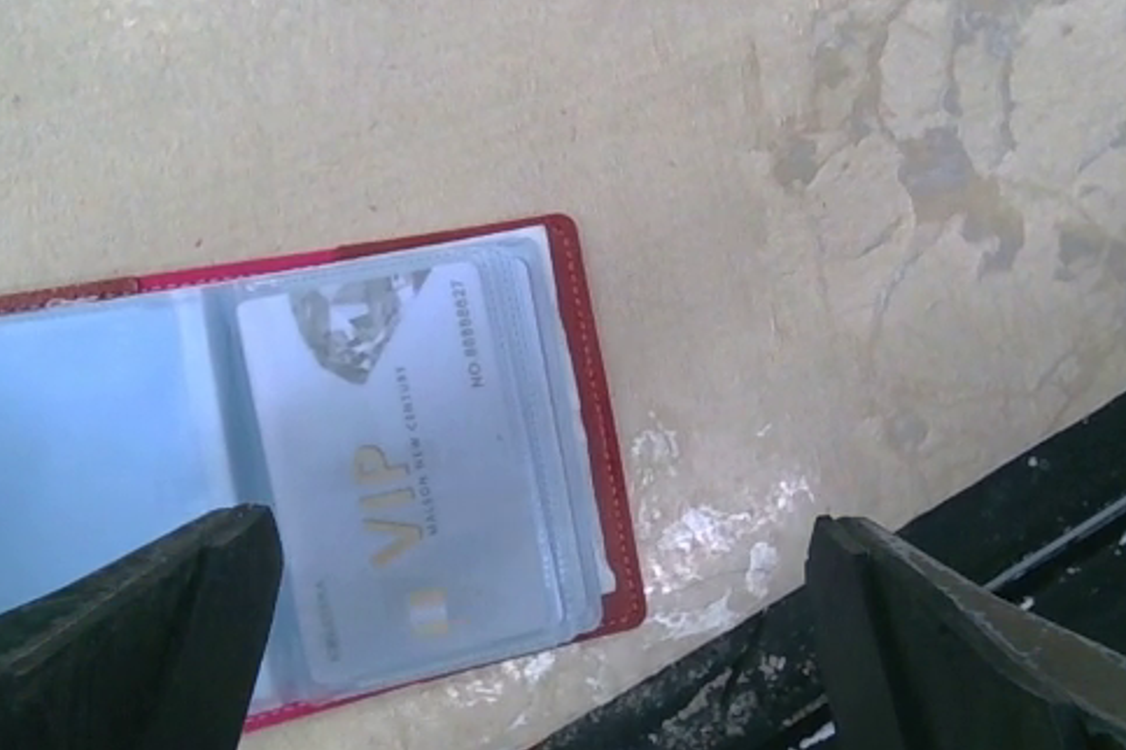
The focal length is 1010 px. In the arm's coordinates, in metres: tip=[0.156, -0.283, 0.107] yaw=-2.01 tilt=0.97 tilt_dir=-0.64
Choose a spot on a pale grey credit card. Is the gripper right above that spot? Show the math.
Pale grey credit card: pixel (395, 446)
Going straight down, the gripper lands at: (453, 512)
Error right in the image ≈ -0.014 m
Error up in the image ≈ 0.015 m
Image right, in the arm's axes = (cos(yaw), sin(yaw)) = (cos(-2.01), sin(-2.01)) = (-0.425, -0.905)
Image up, in the arm's axes = (-sin(yaw), cos(yaw)) = (0.905, -0.425)
Move = error right · image right + error up · image up = -0.014 · (-0.425, -0.905) + 0.015 · (0.905, -0.425) = (0.020, 0.006) m
Goal = tip + move = (0.156, -0.283) + (0.020, 0.006) = (0.176, -0.277) m
Length of the move = √(0.020² + 0.006²) = 0.021 m
Lined up (within 0.02 m)? 0.021 ≥ 0.02, so no
